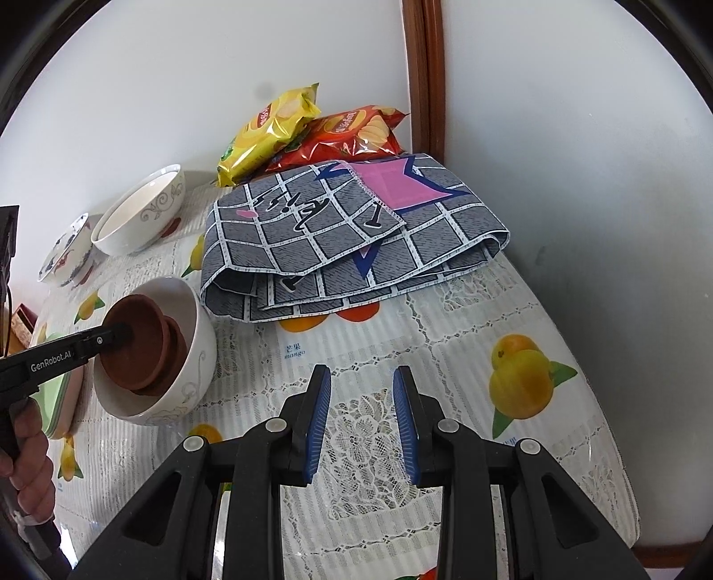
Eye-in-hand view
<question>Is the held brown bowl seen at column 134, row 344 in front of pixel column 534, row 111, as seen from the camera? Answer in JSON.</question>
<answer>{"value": true}</answer>
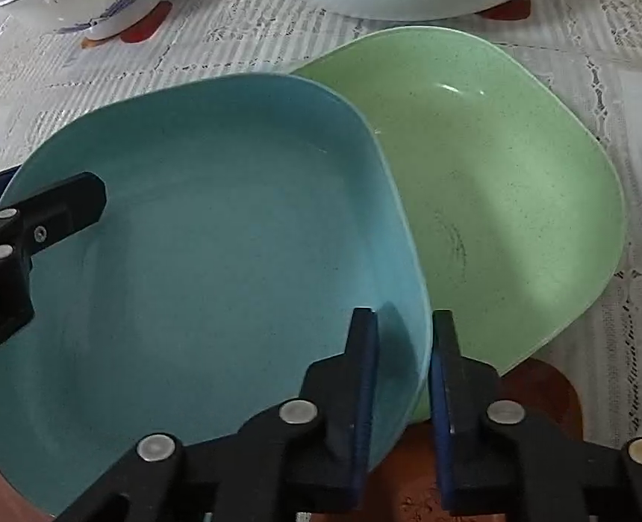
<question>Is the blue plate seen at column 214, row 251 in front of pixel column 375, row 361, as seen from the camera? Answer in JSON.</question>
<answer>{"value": false}</answer>
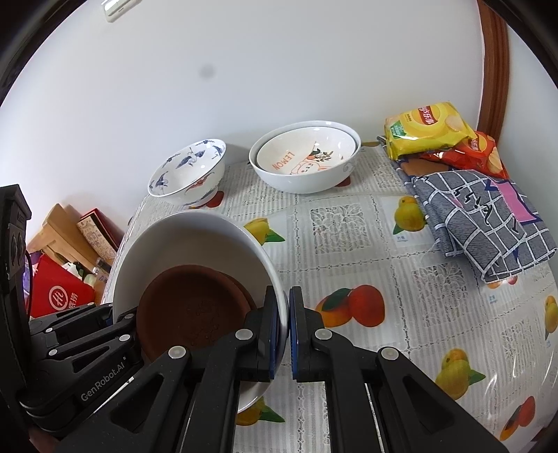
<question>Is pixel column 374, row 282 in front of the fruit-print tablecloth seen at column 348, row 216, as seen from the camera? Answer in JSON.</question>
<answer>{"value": true}</answer>
